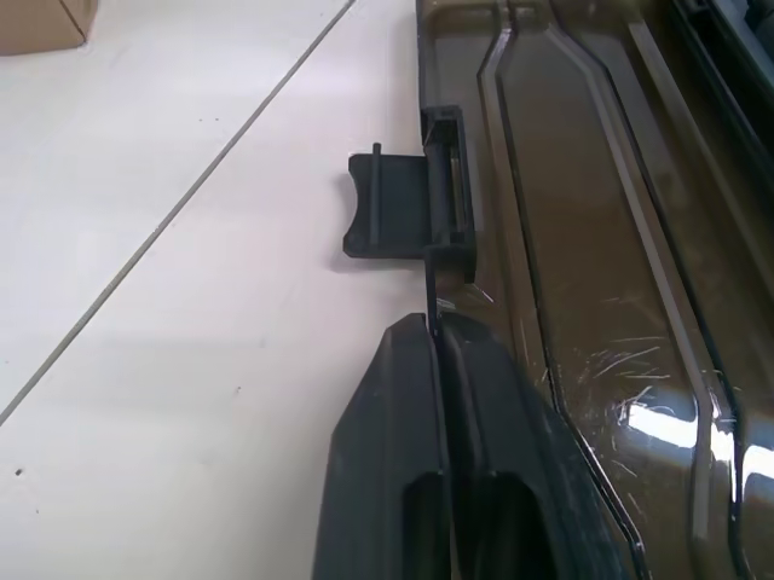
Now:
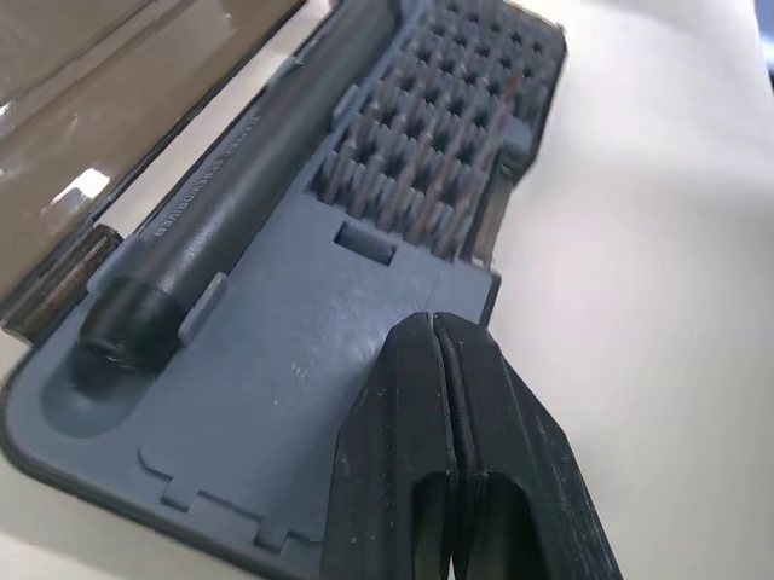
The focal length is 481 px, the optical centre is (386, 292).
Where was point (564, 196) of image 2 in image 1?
out of view
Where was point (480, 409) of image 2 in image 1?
on the gripper
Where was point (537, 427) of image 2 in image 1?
on the gripper
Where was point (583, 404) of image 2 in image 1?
out of view
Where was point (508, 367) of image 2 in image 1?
on the gripper
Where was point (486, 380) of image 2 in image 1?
on the gripper
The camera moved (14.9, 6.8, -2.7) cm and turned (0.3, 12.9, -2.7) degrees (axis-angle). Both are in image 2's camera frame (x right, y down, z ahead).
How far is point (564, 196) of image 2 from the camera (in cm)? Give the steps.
Match in image 1: out of view, so can't triangulate
Depth by eye ≈ 14.7 cm
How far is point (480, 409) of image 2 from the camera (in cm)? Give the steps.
Match in image 1: it moves with the camera, so can't triangulate
Depth by eye ≈ 6.2 cm
